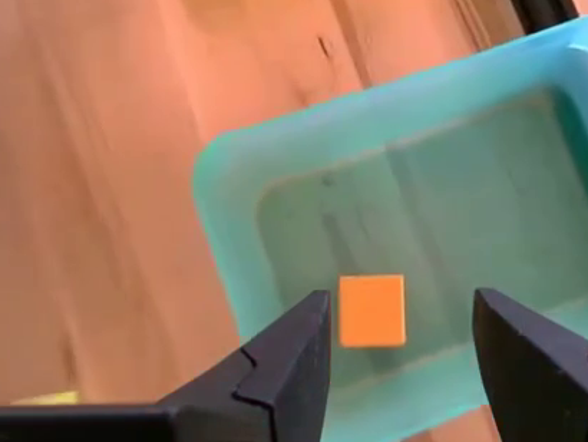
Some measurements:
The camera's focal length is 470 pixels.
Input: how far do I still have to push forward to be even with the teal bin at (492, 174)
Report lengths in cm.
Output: The teal bin at (492, 174): 15 centimetres.
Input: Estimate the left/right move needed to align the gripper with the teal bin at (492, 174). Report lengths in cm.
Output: It comes to 6 centimetres right.
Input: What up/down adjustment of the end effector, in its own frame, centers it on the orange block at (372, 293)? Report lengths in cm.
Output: Move 4 centimetres down.
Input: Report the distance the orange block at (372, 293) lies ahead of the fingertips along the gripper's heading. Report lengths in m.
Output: 0.09 metres or so.
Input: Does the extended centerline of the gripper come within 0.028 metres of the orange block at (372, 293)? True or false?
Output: false
